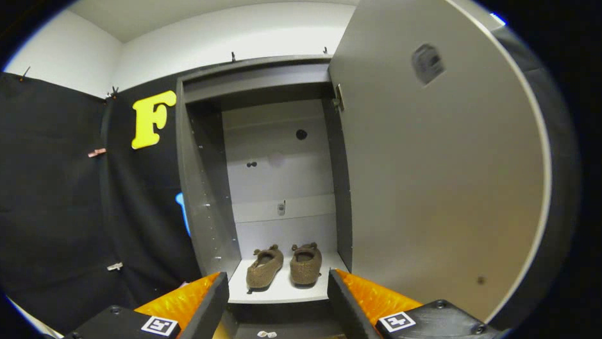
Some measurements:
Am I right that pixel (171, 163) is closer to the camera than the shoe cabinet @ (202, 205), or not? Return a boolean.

false

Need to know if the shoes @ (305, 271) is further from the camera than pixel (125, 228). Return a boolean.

false

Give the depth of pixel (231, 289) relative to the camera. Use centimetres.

Its depth is about 43.1 cm.

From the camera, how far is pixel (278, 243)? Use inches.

It's 27.0 in away.

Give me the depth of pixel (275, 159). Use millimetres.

It's about 694 mm away.

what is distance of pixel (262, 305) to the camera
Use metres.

It's 0.589 m away.

